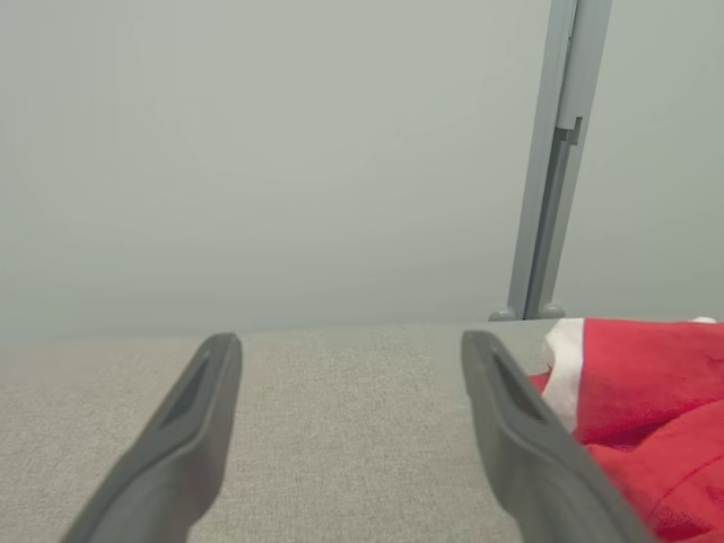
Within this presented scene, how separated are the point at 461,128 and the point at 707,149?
0.338 metres

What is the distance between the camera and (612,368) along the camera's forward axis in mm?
241

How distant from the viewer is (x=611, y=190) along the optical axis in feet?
2.420

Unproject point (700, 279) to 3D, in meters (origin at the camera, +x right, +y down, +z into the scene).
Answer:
(0.498, 0.012, 0.808)

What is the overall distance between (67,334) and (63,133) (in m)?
0.249

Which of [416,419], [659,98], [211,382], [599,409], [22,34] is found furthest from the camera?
[659,98]

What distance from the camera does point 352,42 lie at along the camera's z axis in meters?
0.623

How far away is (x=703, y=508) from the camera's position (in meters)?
0.192

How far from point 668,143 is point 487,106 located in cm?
25.3

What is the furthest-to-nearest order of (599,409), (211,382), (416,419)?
(416,419) → (599,409) → (211,382)

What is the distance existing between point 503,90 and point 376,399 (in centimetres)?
46.2

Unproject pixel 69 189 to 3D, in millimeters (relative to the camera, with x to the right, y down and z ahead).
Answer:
(-330, -93, 631)

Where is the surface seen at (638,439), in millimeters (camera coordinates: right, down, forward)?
(124, 76, 243)

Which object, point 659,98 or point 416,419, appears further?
point 659,98

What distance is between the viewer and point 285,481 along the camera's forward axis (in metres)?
0.277

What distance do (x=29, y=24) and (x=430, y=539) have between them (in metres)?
0.612

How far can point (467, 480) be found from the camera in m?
0.277

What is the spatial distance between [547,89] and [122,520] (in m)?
0.707

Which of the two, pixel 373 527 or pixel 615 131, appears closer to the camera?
pixel 373 527

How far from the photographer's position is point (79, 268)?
66.6 centimetres

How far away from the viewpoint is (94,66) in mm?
590

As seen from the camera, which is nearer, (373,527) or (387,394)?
(373,527)

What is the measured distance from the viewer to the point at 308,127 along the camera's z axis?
649 mm
